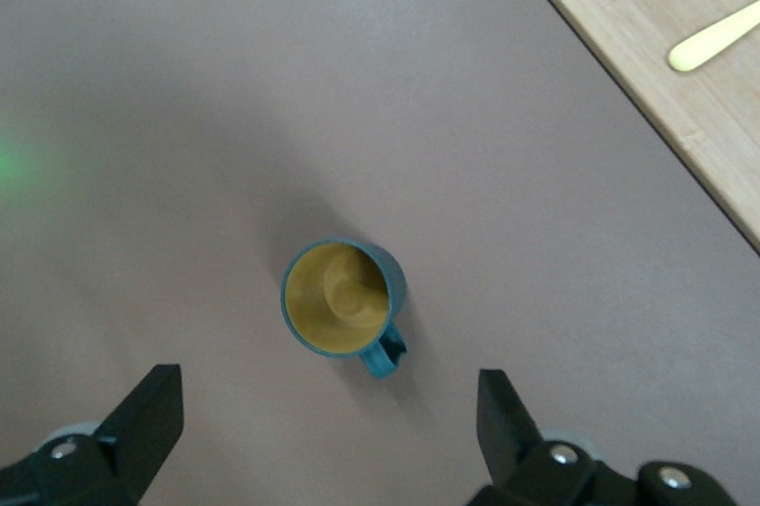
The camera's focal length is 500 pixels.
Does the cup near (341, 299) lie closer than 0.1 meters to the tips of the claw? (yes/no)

No.

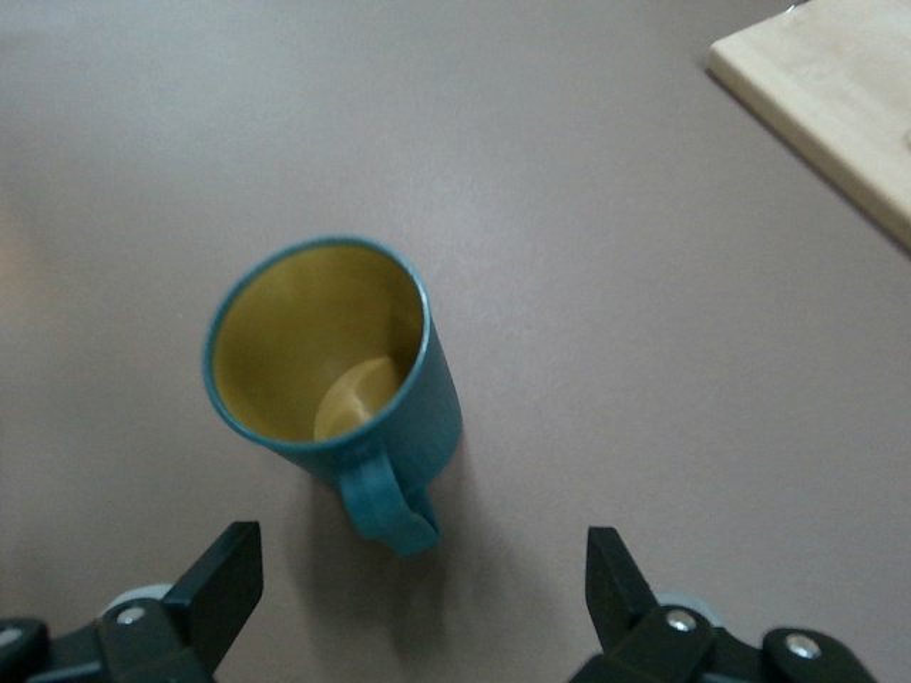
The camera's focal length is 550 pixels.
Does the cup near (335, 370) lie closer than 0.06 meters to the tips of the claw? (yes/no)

No.

